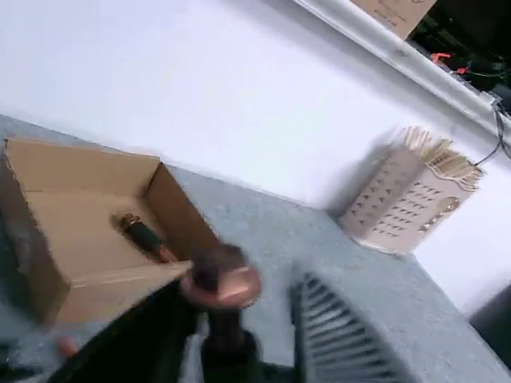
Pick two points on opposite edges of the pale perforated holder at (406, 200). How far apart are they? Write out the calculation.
Actual size ≈ 16.1 cm
Edges: (373, 248), (433, 170)
Size in the image = √((433 - 373)² + (248 - 170)²) = 98 px
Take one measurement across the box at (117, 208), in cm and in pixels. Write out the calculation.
Actual size ≈ 16.0 cm
Edges: (14, 244), (180, 188)
Size in the image = √((180 - 14)² + (244 - 188)²) = 175 px
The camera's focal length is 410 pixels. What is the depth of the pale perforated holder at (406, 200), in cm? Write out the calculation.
Depth = focal length · actual size / size in the image = 410 · 16.1 / 98 = 67.4 cm
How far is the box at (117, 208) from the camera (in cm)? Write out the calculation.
Depth = focal length · actual size / size in the image = 410 · 16.0 / 175 = 37.5 cm
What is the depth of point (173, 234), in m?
0.398
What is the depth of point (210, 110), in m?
0.517
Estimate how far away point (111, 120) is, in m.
0.483
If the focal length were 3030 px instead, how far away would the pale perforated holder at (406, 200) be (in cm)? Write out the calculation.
Depth = focal length · actual size / size in the image = 3030 · 16.1 / 98 = 497.8 cm
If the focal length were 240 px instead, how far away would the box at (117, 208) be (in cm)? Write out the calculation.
Depth = focal length · actual size / size in the image = 240 · 16.0 / 175 = 21.9 cm
